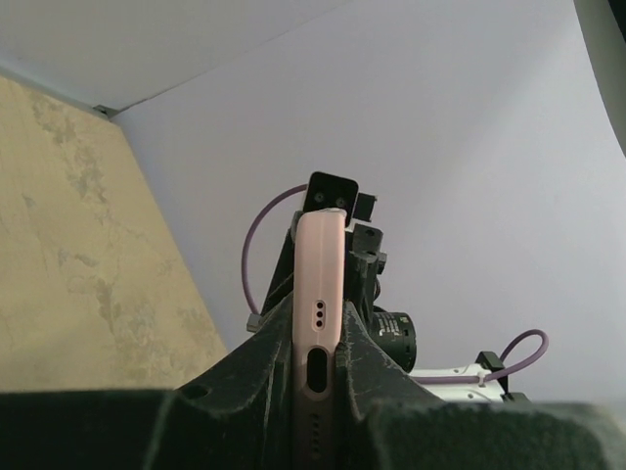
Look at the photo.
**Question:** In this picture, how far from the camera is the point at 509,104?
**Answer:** around 81.3 cm

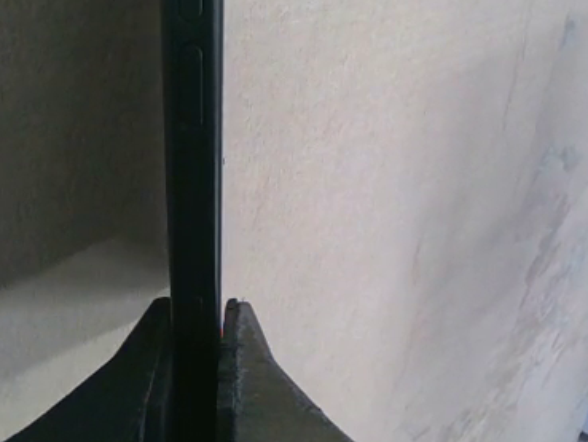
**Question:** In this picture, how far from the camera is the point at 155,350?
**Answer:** around 10.7 cm

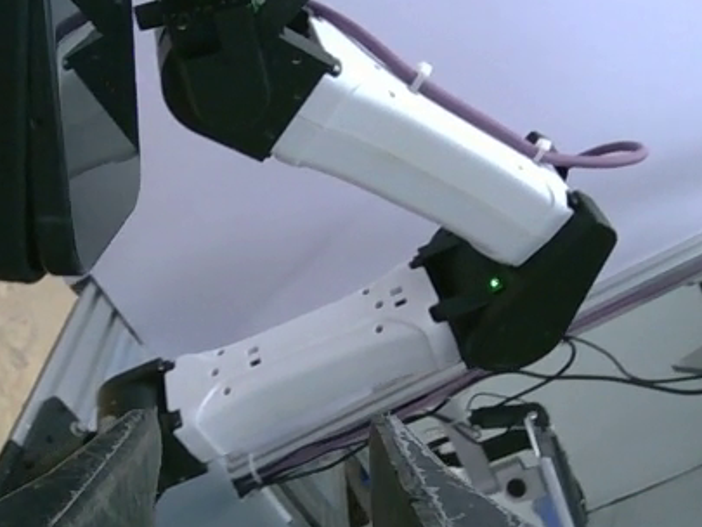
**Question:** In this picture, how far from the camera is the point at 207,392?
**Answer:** around 49.9 cm

